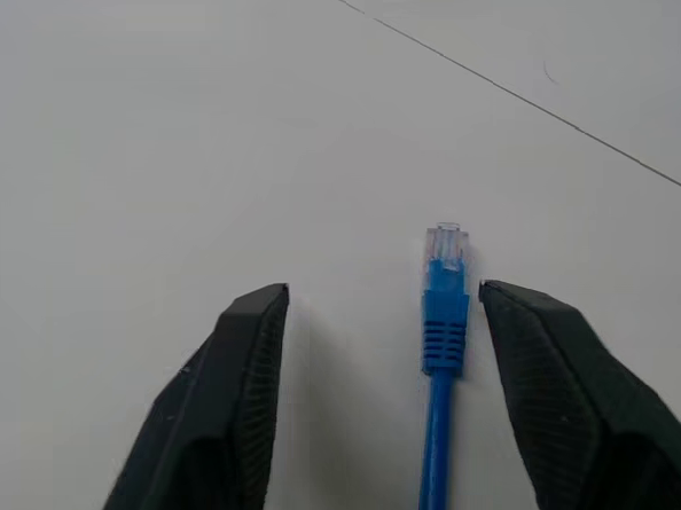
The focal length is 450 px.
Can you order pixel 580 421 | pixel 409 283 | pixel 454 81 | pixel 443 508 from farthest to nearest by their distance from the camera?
pixel 454 81
pixel 409 283
pixel 443 508
pixel 580 421

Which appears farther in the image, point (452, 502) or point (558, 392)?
point (452, 502)

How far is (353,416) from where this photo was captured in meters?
0.099

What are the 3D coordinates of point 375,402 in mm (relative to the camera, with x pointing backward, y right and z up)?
(-101, 8, -33)

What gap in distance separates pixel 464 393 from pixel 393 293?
1.16 inches

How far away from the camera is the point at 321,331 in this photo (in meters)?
0.110

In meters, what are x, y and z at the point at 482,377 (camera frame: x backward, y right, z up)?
(-0.106, 0.033, -0.029)

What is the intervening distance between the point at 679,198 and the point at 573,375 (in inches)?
4.86

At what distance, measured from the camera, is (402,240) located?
12.6 centimetres

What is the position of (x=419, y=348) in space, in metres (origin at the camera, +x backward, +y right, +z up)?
(-0.108, 0.019, -0.023)

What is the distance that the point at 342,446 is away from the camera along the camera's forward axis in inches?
3.76

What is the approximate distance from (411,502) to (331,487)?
0.64 inches

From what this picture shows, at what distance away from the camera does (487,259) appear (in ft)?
0.401

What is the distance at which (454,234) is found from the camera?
12.3cm

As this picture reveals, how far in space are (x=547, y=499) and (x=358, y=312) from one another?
0.058m

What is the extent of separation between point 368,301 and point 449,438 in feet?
0.121

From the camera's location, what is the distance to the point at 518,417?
0.078 metres

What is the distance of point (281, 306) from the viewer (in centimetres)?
9.0

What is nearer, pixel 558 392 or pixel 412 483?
pixel 558 392

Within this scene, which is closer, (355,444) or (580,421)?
(580,421)

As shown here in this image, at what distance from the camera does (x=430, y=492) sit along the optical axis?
0.089m

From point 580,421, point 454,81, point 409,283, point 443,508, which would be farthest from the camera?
point 454,81

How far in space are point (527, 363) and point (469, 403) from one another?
0.101ft
